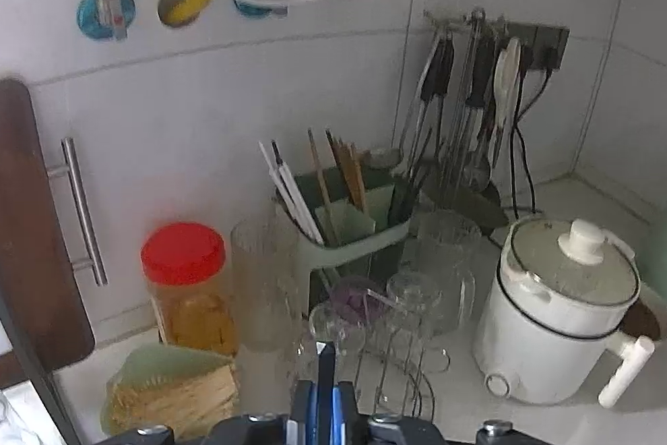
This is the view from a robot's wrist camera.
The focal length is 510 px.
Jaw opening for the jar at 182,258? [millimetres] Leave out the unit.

81

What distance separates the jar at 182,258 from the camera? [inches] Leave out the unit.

20.3

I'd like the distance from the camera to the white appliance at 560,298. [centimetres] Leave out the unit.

49.0

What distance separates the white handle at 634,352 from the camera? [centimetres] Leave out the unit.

51.3

